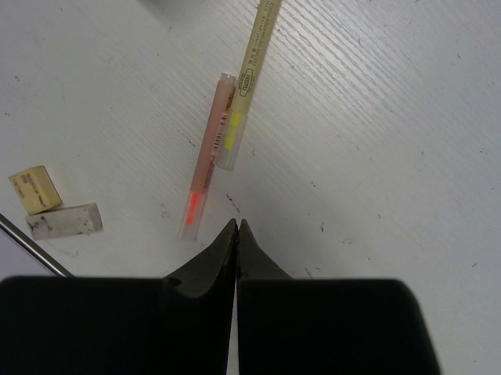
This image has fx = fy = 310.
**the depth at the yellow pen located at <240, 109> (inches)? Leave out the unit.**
7.7

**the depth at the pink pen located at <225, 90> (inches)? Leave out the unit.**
7.7

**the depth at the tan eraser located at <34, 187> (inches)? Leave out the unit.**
8.8

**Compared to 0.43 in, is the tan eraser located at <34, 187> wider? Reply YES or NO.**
YES

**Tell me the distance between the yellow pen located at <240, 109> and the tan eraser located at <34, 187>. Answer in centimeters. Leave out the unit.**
16.3

